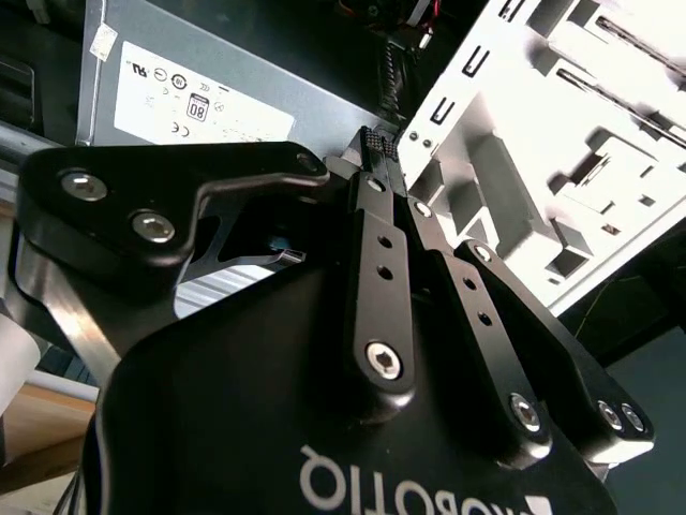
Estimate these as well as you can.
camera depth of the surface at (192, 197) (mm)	86
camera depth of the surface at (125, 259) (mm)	69
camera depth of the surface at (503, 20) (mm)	151
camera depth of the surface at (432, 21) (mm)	167
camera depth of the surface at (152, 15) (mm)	170
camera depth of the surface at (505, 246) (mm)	265
